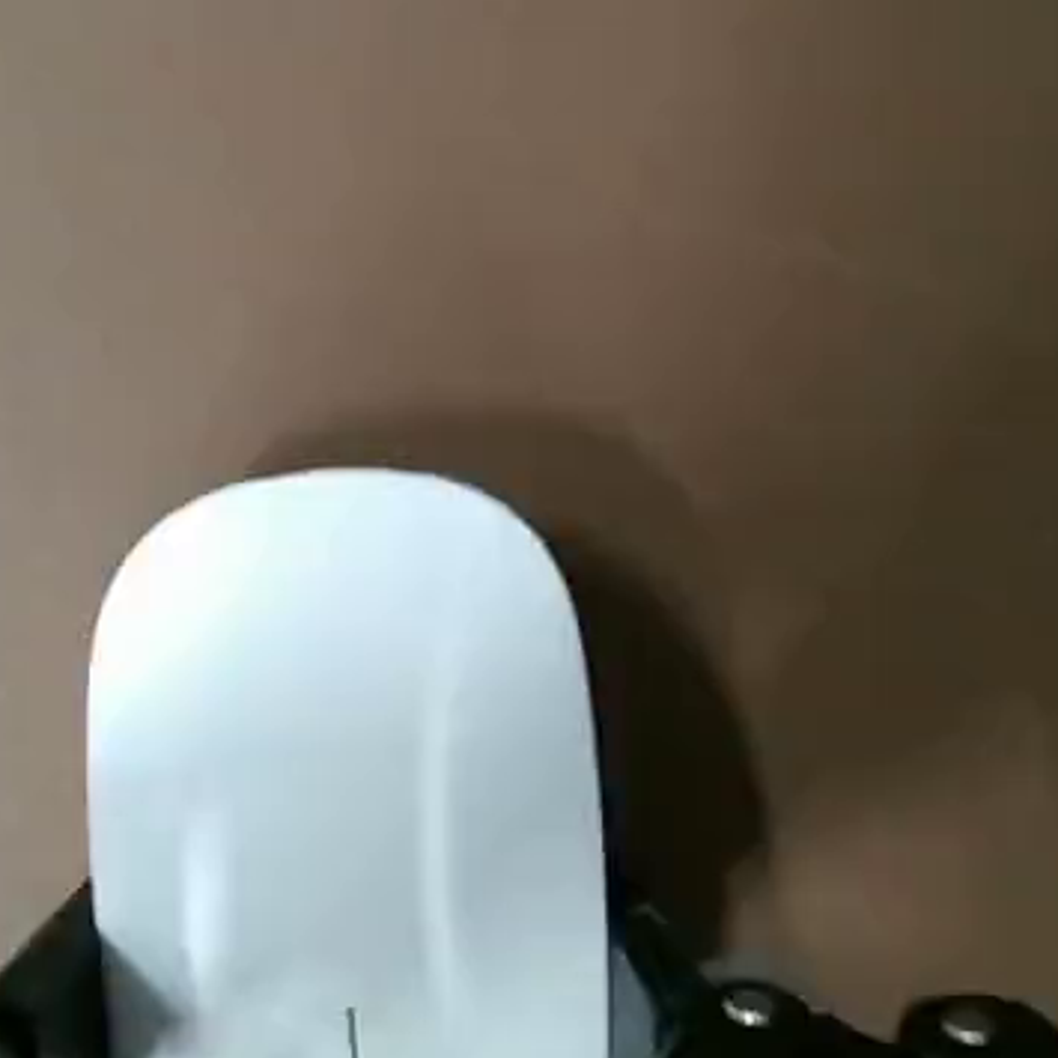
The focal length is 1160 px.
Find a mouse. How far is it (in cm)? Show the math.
Position in the image: (347, 776)
Edge pixels: (92, 842), (601, 820)
Apparent span = sqrt((601 - 92)^2 + (842 - 820)^2) = 509 px
Actual span ≈ 6.0 cm
Depth = focal length * actual span / apparent span = 1160 * 6.0 / 509 = 13.7 cm
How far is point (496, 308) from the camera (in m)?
0.142
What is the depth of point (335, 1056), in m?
0.135
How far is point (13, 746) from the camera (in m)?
0.148
